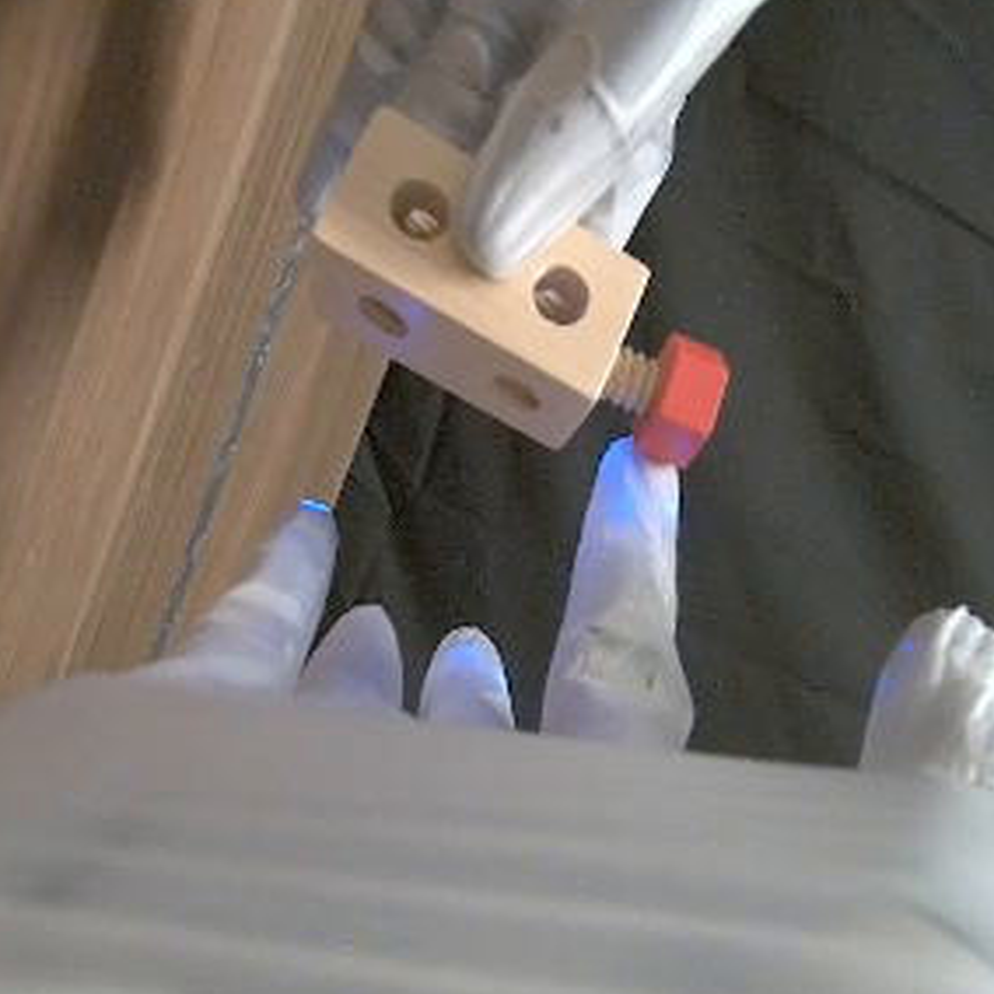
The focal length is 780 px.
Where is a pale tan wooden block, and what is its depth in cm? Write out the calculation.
Location: (509, 337)
Opposite edges: (329, 197), (611, 366)
Size in pixels = √((611 - 329)² + (366 - 197)²) = 329 px
Physical size ≈ 6.2 cm
Depth = focal length · physical size / size in pixels = 780 · 6.2 / 329 = 14.7 cm
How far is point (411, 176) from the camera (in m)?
0.152
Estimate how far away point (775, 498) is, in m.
0.673
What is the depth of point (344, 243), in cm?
14.8
